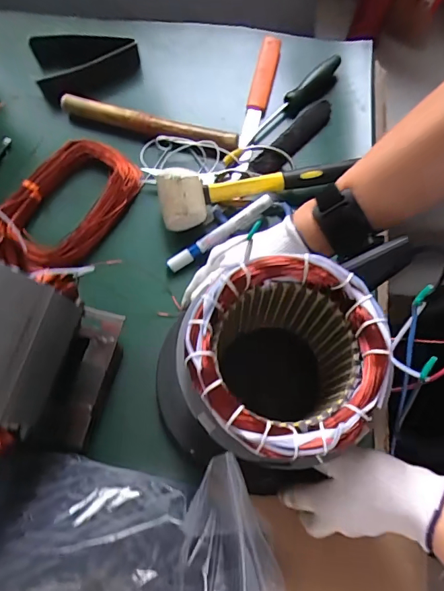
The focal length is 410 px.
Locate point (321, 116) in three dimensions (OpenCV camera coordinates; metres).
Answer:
(0.132, -0.239, 0.548)

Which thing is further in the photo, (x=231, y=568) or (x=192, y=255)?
(x=192, y=255)

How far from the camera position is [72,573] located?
0.308 meters

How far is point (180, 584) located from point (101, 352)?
0.704ft

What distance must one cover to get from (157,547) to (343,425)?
20.0 cm

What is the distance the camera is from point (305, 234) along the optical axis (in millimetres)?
350

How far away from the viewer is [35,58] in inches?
22.38

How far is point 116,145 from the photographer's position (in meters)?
0.565

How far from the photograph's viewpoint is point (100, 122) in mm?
542

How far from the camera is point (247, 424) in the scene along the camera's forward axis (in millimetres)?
256

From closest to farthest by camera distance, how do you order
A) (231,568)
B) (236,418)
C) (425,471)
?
1. (236,418)
2. (425,471)
3. (231,568)

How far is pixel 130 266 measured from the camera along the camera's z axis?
0.466 meters

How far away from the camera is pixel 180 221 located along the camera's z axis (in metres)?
0.462

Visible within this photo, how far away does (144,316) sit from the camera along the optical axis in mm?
459

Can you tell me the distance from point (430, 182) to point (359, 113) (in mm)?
313

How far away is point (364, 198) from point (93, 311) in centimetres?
28.8

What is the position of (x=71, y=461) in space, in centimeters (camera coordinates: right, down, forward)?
(-13.9, 15.4, 38.0)

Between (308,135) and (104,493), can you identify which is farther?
(308,135)

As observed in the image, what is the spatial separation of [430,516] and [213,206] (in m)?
0.370

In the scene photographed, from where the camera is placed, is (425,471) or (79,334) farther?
(79,334)

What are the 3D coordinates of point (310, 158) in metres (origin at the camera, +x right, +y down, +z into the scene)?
(0.120, -0.186, 0.559)

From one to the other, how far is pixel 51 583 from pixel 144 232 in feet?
1.113

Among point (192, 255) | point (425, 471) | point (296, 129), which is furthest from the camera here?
point (296, 129)
